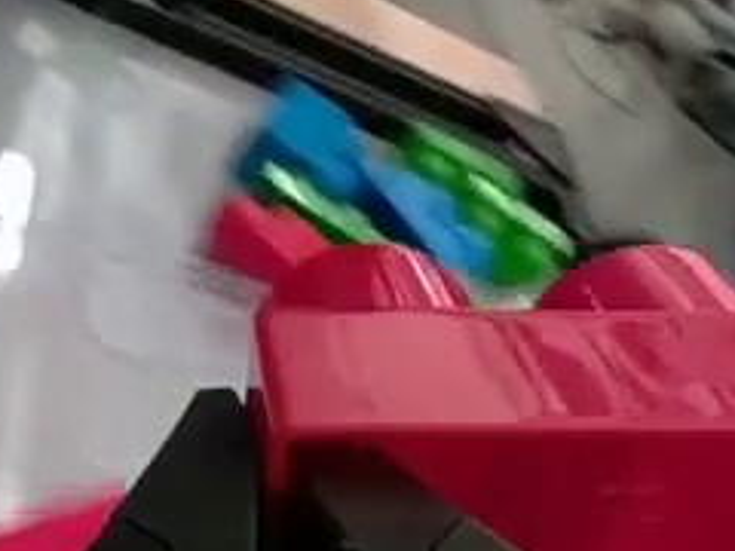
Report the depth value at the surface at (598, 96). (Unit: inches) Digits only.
141.1
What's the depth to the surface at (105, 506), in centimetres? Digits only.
28.3
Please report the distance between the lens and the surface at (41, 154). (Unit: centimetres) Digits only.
43.3
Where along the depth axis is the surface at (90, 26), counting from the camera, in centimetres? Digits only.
52.8
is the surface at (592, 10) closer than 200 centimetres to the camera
No.
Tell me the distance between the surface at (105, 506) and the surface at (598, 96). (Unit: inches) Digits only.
136.6
